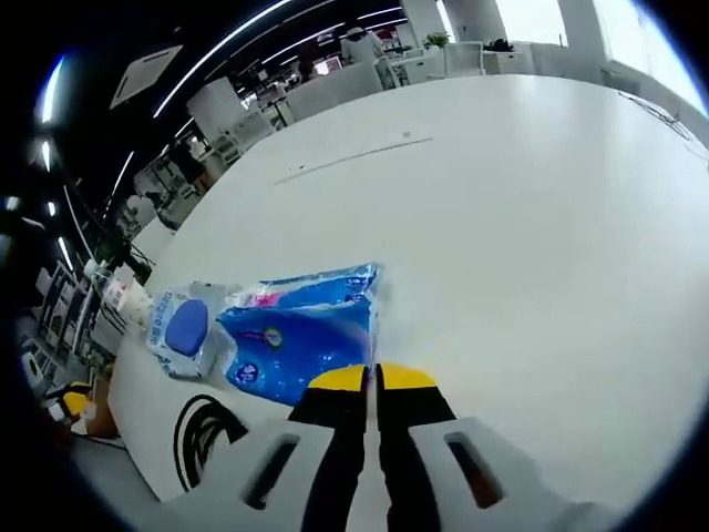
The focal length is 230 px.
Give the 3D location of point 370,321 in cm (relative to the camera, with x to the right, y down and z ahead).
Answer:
(0.3, 3.8, 13.7)

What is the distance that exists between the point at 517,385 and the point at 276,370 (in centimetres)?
16.0

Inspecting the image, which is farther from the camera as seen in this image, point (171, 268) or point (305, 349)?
point (171, 268)

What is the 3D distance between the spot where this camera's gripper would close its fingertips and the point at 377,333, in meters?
0.03

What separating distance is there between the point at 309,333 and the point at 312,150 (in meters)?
0.44

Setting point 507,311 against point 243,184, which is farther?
point 243,184

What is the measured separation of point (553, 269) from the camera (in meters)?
0.13

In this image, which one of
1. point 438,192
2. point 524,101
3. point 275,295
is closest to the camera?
point 275,295

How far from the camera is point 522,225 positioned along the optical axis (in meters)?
0.16

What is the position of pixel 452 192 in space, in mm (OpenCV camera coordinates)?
(88, -68, 219)

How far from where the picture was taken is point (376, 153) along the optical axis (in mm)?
338

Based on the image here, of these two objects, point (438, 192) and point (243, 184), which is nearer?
point (438, 192)

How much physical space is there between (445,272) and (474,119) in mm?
332

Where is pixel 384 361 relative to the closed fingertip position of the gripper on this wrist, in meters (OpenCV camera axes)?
(0.001, 0.010, 0.011)

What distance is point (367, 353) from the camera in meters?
0.14

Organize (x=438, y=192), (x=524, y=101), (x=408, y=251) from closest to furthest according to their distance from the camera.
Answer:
(x=408, y=251) → (x=438, y=192) → (x=524, y=101)

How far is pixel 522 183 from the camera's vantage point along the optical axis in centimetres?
19.4

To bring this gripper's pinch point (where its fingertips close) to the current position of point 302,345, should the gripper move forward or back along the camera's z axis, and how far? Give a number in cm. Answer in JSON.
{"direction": "forward", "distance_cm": 2.1}

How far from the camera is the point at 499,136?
0.27 m

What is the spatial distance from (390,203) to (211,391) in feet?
0.88

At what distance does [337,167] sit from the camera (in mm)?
350

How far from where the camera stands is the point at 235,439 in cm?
11.4

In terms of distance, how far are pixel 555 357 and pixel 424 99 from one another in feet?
2.05

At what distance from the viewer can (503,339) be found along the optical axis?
119 millimetres

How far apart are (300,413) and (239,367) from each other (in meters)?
0.13

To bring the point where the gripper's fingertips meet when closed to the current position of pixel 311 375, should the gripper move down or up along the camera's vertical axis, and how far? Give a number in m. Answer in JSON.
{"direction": "down", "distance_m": 0.021}

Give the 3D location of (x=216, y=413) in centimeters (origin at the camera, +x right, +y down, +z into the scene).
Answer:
(-12.2, 12.7, 13.1)
